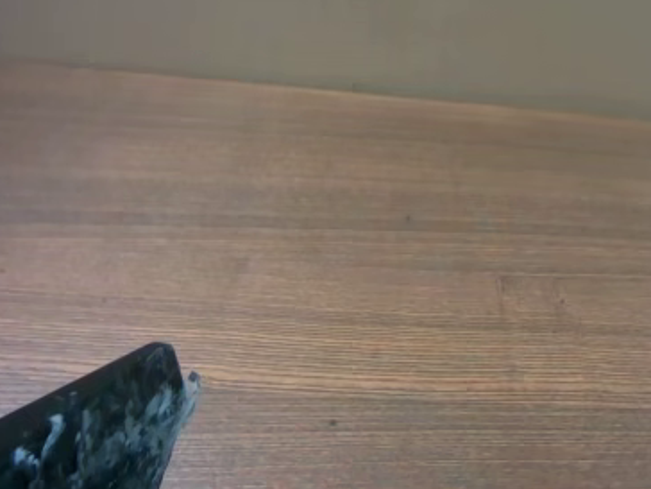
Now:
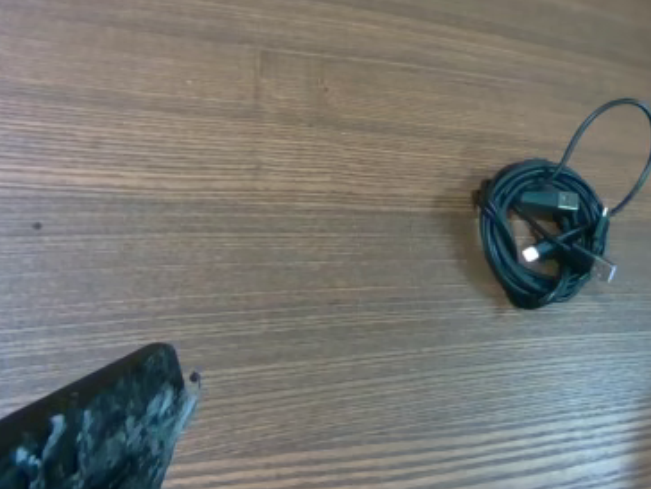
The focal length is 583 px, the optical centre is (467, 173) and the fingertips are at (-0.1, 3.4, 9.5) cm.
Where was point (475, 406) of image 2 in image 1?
out of view
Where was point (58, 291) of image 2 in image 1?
[349, 482]
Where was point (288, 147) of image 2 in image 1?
[537, 352]
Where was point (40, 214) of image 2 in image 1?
[335, 412]
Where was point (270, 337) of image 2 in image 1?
out of view
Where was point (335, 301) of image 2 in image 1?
out of view
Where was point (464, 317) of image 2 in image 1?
out of view
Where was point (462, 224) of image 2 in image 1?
out of view
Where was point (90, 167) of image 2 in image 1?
[372, 373]
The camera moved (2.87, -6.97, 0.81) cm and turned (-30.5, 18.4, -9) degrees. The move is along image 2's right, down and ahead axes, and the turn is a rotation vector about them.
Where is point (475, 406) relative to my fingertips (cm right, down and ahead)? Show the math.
Same point in image 1: out of view, so can't triangulate
Depth ≈ 30.5 cm
Right of the camera = (x - centre x) · depth / focal length = (475 - 467) · 30.5 / 583 = 0.4 cm
Down from the camera = (y - centre y) · depth / focal length = (406 - 173) · 30.5 / 583 = 12.2 cm
From the fingertips = (right, down, depth) - fingertips = (0.4, 12.2, 30.5) - (-0.1, 3.4, 9.5) = (0.5, 8.8, 21.0) cm
If I closed now, would that point be between the fingertips? no
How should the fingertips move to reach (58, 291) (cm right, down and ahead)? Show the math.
Same point in image 1: (349, 482)
Lens distortion: small
With the camera's turn undone = (349, 482) rotated by (30.5, -18.4, 9) degrees = (133, 124)
Parallax in y = 124 - 291 = -167 px
Pixels from centre = 124 - 173 = -49 px
Depth = (focal length · move down - pixels from centre · move ahead) / parallax = (583 · (-6.97) - (-49) · 0.81) / (-167) = (-4063.51 - (-39.69)) / (-167) = -4023.82 / (-167) = 24.1 cm
Right of the camera ≈ -17.2 cm
Down from the camera ≈ 4.9 cm
From the fingertips = (right, down, depth) - fingertips = (-17.2, 4.9, 24.1) - (-0.1, 3.4, 9.5) = (-17.1, 1.5, 14.6) cm
If I closed now, would that point be between the fingertips? no
